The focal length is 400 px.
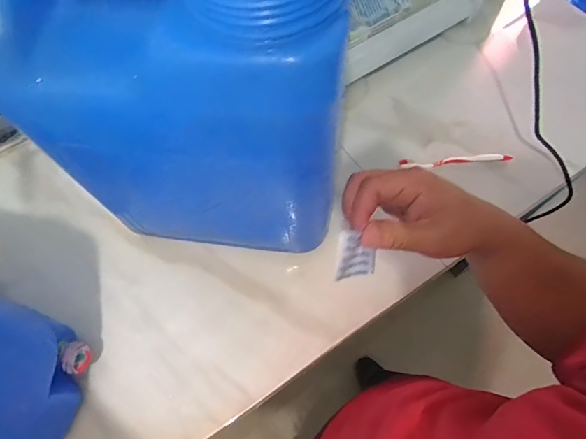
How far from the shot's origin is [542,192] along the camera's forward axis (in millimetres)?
674

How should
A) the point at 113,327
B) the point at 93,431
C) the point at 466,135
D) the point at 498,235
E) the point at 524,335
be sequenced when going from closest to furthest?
the point at 498,235 → the point at 524,335 → the point at 93,431 → the point at 113,327 → the point at 466,135

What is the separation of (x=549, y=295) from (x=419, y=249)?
0.152 m

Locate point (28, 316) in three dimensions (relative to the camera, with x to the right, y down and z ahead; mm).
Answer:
(-286, 105, 427)

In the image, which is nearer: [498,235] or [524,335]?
[498,235]

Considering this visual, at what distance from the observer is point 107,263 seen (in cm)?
62.7

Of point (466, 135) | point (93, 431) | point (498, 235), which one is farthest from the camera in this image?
point (466, 135)

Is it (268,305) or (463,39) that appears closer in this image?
(268,305)

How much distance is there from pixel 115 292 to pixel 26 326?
192mm

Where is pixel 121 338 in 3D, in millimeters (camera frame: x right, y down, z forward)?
(-251, 174, 577)

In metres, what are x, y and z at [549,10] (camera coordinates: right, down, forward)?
(0.501, -0.407, 0.771)

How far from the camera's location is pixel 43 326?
44.2 centimetres

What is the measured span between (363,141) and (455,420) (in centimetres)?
48.0

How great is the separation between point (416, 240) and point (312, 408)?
1445 mm

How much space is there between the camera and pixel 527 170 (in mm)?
672

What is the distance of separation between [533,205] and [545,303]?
1.227 feet

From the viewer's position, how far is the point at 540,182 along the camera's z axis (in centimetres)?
67.0

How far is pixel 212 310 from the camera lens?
0.593 meters

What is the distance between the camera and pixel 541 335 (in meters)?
0.416

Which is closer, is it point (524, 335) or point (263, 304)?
point (524, 335)

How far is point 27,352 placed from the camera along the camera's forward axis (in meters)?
0.418

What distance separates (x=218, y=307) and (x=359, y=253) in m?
0.328

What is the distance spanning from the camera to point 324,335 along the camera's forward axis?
1.845ft
